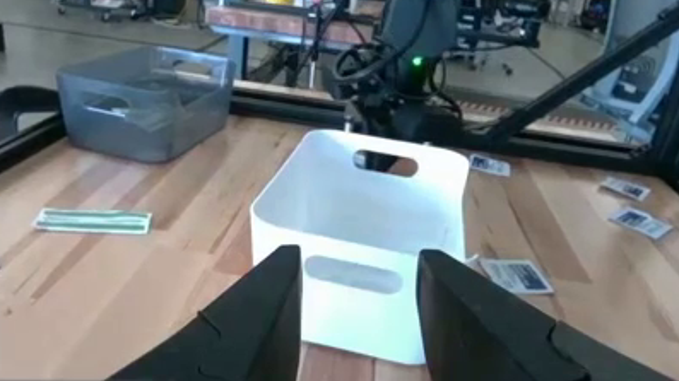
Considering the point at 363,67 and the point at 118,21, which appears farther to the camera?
the point at 118,21

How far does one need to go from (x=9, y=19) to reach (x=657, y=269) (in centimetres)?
466.5

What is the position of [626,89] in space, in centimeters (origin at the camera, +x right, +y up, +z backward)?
(146.9, 51.9, -287.0)

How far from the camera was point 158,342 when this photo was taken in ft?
1.109

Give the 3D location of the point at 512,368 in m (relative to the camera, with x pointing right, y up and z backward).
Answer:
(0.021, -0.022, -0.069)

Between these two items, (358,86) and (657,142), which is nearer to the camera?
(358,86)

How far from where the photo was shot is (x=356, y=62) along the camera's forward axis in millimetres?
564

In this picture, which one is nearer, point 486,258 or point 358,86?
point 486,258

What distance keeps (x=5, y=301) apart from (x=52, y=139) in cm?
28.6

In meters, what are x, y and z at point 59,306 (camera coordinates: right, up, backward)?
(-0.184, -0.076, -0.356)

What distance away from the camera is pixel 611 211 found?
0.618m

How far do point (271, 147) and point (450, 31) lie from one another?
0.267 metres

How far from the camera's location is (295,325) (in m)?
0.088

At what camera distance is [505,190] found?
2.091 feet

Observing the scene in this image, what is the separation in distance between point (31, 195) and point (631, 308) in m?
0.514

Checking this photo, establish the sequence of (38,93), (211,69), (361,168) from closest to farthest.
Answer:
(361,168), (38,93), (211,69)

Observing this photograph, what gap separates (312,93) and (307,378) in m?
0.577

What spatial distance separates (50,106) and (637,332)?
2.022ft

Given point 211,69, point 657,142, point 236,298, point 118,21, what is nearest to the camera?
point 236,298

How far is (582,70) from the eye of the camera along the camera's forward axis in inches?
28.21

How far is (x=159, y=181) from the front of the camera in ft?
1.778

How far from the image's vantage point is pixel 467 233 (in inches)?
20.69

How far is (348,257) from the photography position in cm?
31.3
